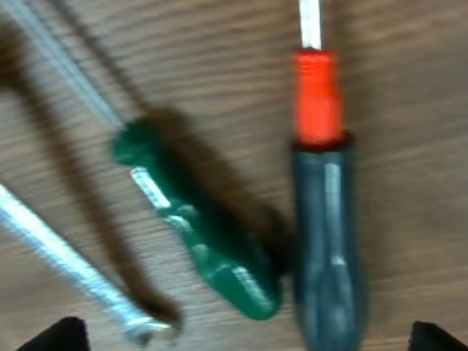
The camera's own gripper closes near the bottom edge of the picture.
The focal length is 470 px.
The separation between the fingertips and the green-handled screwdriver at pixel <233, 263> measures 1.7 inches.
